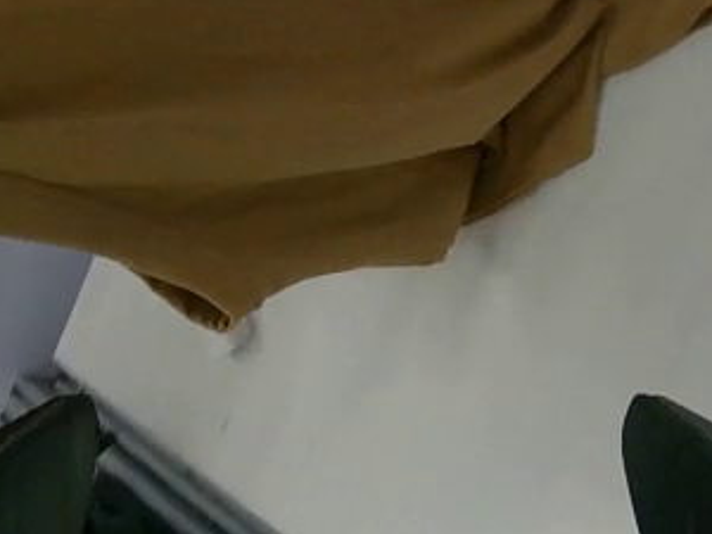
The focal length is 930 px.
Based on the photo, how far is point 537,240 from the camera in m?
0.55

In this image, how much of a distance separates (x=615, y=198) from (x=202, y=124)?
252 millimetres

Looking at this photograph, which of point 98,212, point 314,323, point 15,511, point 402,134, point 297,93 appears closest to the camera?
point 15,511

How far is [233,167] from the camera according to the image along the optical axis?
40.3 centimetres

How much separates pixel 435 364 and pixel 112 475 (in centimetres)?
33.9

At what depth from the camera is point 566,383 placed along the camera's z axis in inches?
20.16

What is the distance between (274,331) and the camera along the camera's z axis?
2.273 feet

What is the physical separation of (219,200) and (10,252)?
1.827 ft

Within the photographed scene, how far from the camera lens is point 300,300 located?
684mm

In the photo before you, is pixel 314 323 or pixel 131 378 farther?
pixel 131 378

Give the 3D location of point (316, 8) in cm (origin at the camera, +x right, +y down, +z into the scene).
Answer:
(-1.7, -11.5, 41.8)

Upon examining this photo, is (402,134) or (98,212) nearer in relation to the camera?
(98,212)

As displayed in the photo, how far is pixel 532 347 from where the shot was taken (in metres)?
0.53

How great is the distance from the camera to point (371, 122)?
1.459 feet

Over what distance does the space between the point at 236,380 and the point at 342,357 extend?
0.365 feet

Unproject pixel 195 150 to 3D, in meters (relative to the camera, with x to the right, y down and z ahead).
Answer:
(-0.067, -0.048, 0.389)

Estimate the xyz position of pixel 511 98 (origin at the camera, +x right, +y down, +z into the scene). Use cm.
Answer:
(8.5, -9.1, 50.6)

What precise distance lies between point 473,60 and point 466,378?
0.19 m

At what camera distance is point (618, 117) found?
54.1 centimetres

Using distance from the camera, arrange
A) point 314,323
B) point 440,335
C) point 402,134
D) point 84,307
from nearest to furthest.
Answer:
point 402,134, point 440,335, point 314,323, point 84,307

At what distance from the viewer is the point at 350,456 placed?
23.82 inches

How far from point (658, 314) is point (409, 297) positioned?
175 millimetres

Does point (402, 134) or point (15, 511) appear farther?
point (402, 134)
